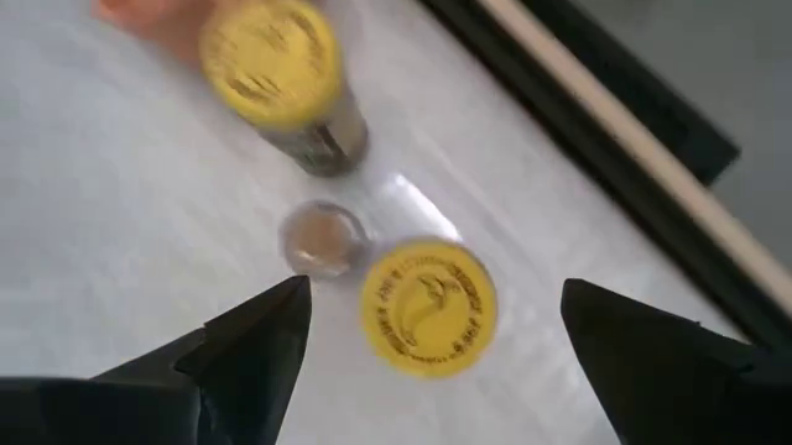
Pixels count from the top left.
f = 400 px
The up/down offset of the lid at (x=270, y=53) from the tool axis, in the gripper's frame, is sixty-three millimetres up.
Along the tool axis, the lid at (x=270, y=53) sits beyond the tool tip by fifty-seven millimetres.
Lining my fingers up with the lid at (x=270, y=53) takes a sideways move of fifty-seven millimetres left.
